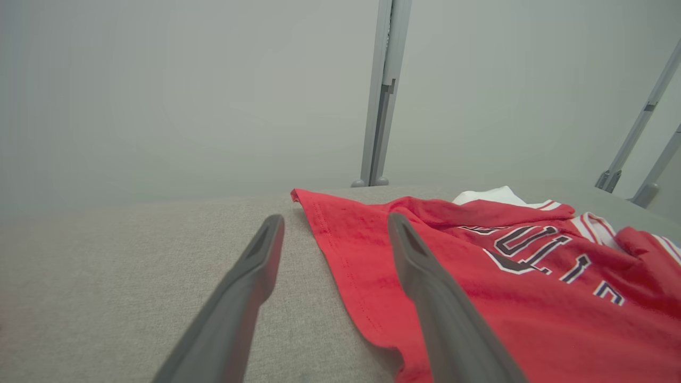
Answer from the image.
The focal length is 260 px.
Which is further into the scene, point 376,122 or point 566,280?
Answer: point 376,122
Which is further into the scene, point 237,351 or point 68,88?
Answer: point 68,88
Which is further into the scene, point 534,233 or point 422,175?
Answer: point 422,175
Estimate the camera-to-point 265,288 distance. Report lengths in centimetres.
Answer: 8.0 centimetres
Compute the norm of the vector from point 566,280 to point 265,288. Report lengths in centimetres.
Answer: 28.1 centimetres
